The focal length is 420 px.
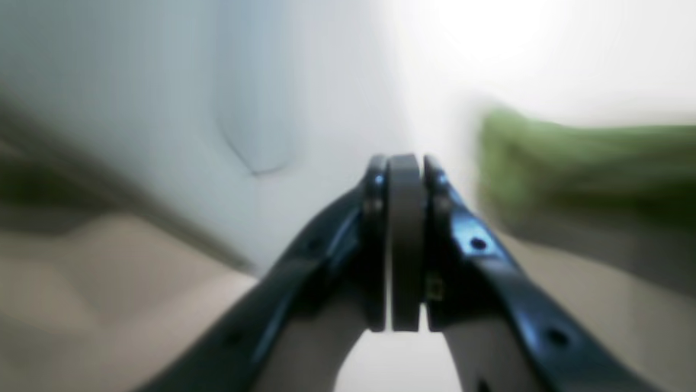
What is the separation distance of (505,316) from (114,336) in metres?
0.459

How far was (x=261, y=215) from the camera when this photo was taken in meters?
0.440

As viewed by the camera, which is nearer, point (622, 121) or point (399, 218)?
point (399, 218)

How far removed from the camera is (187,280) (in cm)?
43.5

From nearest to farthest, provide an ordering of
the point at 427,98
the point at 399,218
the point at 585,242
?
the point at 399,218 → the point at 585,242 → the point at 427,98

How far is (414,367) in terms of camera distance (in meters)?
0.344

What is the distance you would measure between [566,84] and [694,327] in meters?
0.254

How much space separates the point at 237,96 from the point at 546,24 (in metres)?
0.363

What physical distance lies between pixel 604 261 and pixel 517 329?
33.4 centimetres

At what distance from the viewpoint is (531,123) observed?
392 millimetres

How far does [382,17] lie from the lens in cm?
50.9

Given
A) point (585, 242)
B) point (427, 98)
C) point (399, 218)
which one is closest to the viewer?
point (399, 218)

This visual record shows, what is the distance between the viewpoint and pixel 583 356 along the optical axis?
2.22 inches

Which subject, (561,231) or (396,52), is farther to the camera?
(396,52)

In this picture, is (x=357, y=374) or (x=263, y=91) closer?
(x=357, y=374)

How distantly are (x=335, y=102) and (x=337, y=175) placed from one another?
92 mm

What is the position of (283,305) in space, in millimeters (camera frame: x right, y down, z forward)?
(-11, 19, 72)

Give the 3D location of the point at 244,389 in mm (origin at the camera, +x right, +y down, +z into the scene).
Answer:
(-14, 26, 57)

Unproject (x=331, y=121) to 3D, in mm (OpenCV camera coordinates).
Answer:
(-17, -82, 467)

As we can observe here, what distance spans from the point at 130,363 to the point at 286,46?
0.380 metres

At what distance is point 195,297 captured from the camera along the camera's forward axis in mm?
426

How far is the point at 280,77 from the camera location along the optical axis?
50.7cm

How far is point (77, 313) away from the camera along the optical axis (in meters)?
0.451
